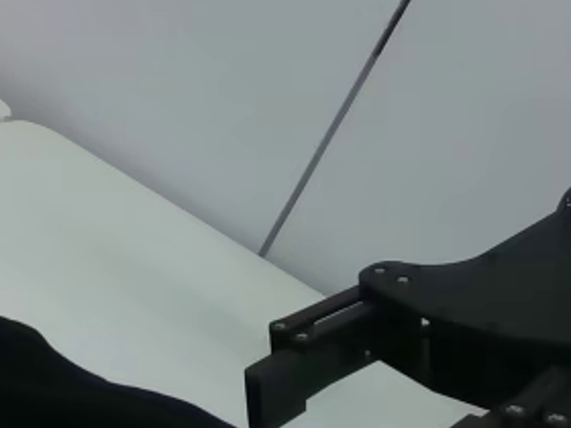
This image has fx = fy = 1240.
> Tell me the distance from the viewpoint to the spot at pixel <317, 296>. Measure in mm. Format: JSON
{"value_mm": 866}
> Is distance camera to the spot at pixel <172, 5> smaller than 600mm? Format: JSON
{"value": false}
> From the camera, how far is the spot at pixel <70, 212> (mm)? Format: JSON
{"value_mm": 764}
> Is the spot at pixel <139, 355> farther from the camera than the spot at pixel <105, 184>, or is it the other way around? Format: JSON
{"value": "spot at pixel <105, 184>"}
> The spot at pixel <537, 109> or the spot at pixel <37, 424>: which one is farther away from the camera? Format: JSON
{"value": "spot at pixel <537, 109>"}
